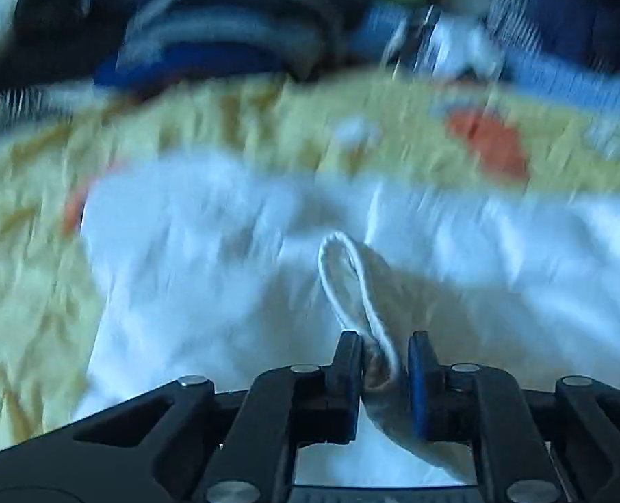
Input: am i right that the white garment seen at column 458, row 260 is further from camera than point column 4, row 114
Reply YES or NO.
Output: NO
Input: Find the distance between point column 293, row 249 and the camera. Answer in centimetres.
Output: 28.7cm
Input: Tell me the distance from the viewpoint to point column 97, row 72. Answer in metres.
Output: 0.662m
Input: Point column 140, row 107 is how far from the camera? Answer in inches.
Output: 24.8in
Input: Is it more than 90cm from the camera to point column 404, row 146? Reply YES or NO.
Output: NO
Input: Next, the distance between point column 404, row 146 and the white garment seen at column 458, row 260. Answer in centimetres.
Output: 21.6cm
